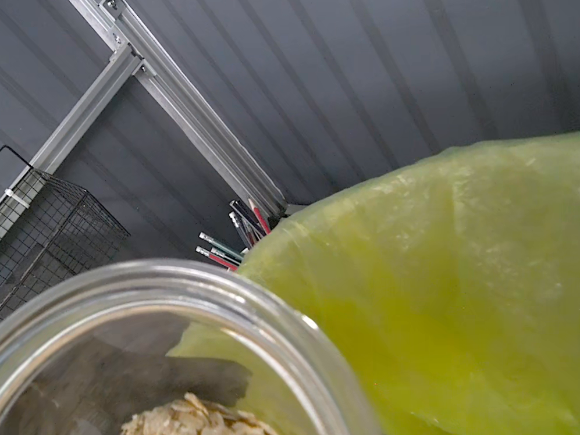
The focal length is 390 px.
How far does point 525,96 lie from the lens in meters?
0.40

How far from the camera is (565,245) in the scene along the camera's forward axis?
191mm

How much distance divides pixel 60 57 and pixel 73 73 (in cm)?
2.6

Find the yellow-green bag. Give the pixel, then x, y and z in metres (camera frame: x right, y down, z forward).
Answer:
(534, 310), at (0.100, 0.039, 0.210)

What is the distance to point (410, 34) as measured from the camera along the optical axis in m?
0.40

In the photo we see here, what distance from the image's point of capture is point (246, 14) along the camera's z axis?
454 millimetres

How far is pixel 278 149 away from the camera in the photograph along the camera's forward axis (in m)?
0.64

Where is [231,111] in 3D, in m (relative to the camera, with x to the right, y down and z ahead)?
(-0.094, -0.153, 0.615)

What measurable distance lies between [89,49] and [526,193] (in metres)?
0.55

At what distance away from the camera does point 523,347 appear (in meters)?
0.22

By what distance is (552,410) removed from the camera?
23.7 cm

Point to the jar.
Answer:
(21,431)

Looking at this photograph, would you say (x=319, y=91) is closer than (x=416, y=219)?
No

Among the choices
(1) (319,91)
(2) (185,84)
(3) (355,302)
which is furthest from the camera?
(2) (185,84)

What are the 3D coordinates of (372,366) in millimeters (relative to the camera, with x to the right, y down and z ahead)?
(44, 83, 255)

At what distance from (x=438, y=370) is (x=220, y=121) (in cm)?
49.8

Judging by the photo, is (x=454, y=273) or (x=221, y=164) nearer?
(x=454, y=273)

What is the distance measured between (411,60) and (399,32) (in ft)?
0.10

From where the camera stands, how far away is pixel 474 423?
0.26 metres
